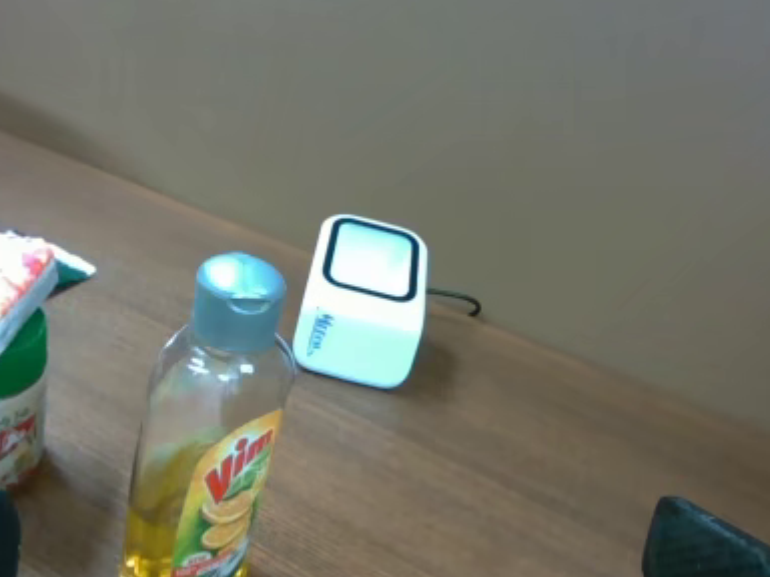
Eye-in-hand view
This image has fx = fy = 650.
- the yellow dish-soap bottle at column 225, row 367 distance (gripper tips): 14 centimetres
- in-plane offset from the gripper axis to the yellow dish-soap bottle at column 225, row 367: left: 4 centimetres, down: 5 centimetres
